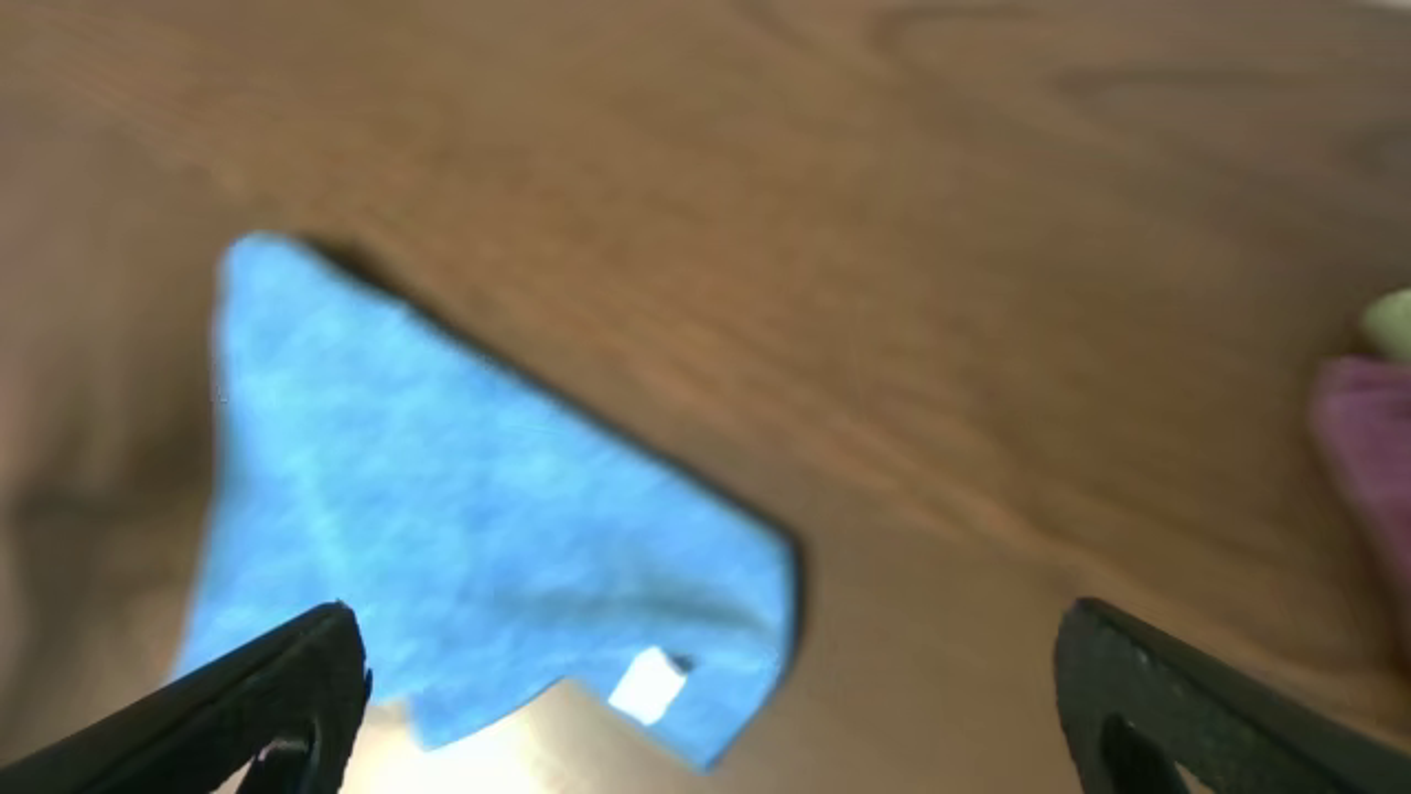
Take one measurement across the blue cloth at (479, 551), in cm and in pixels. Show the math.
Physical size: about 17.3 cm
Endpoints: (423, 741), (528, 385)
Apparent size = sqrt((528 - 423)^2 + (741 - 385)^2) = 371 px
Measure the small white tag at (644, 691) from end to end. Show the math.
Physical size: about 3.0 cm
Endpoints: (630, 715), (667, 658)
Apparent size = sqrt((667 - 630)^2 + (715 - 658)^2) = 68 px
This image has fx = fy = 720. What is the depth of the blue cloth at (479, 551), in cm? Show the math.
Distance from the camera = focal length * physical size / apparent size = 720 * 17.3 / 371 = 33.6 cm
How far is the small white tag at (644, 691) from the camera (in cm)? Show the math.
Distance from the camera = focal length * physical size / apparent size = 720 * 3.0 / 68 = 31.8 cm
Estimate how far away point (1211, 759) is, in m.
0.066
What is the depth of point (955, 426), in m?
0.332
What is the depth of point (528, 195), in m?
0.400
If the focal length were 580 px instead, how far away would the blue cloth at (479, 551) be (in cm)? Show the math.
Distance from the camera = focal length * physical size / apparent size = 580 * 17.3 / 371 = 27.0 cm
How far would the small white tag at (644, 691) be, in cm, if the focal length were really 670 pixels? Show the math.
Distance from the camera = focal length * physical size / apparent size = 670 * 3.0 / 68 = 29.6 cm
